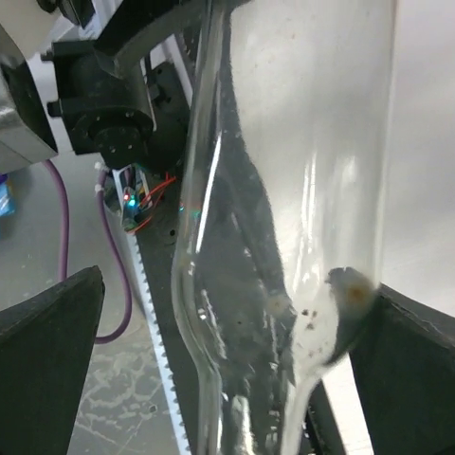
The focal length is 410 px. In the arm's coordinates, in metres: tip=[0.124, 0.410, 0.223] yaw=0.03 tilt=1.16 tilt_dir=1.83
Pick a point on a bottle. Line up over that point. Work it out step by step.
Bottle: pixel (279, 253)
Spot straight below the gripper: (341, 299)
Error right in the picture ≈ 0.035 m, ignoring height (the point only appears left of the landing spot because of the viewpoint)
Error up in the picture ≈ 0.001 m
Picture right, in the arm's axes = (cos(yaw), sin(yaw)) = (cos(0.03), sin(0.03)) = (1.000, 0.030)
Picture up, in the arm's axes = (-sin(yaw), cos(yaw)) = (-0.030, 1.000)
Move = error right × picture right + error up × picture up = 0.035 × (1.000, 0.030) + 0.001 × (-0.030, 1.000) = (0.035, 0.002) m
Goal = tip + move = (0.124, 0.410) + (0.035, 0.002) = (0.159, 0.412) m
Length of the move = √(0.035² + 0.002²) = 0.035 m
Lined up to begin with (within 0.02 m)? 0.035 ≥ 0.02, so no
